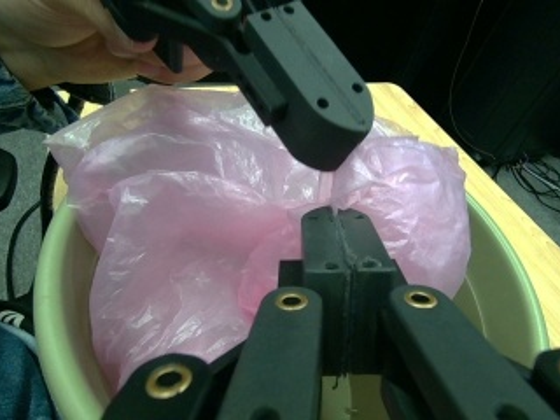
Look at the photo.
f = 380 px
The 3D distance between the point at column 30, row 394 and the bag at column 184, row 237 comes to 260 millimeters.
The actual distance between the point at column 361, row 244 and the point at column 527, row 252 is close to 511 millimeters.
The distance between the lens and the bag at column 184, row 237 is 144 millimeters.
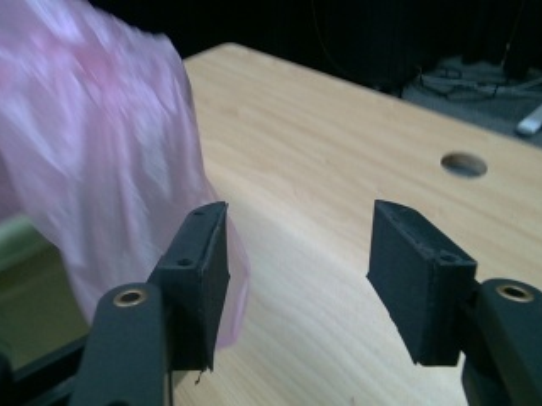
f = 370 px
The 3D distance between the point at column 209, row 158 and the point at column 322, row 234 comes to 192 millimeters.
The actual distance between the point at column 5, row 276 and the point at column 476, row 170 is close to 443 millimeters.
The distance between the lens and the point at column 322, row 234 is 364 millimeters.
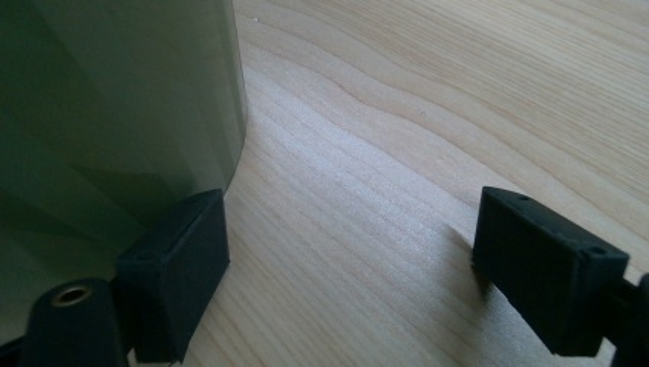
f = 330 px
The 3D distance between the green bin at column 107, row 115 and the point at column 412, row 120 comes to 103 millimeters.
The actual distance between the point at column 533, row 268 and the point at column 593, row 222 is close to 60 millimeters.
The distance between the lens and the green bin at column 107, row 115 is 53 millimeters.
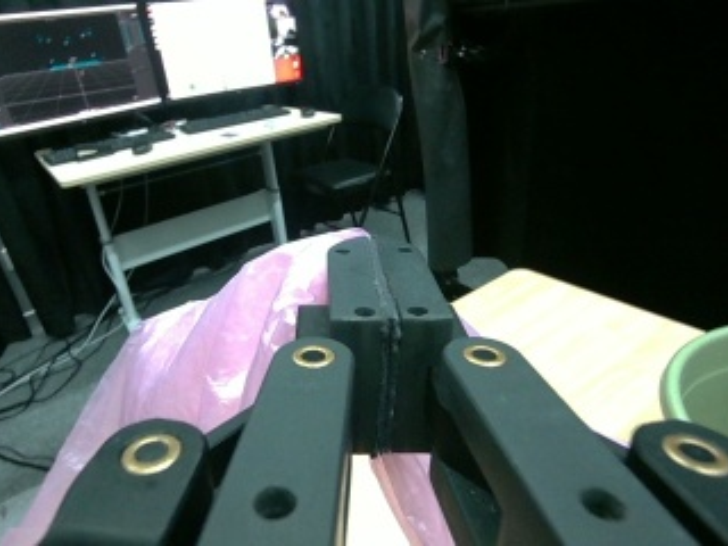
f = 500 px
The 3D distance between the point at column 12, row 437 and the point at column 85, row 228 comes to 865 millimeters.
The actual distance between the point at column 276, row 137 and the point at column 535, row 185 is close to 886 millimeters.
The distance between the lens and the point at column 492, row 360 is 76 millimeters.
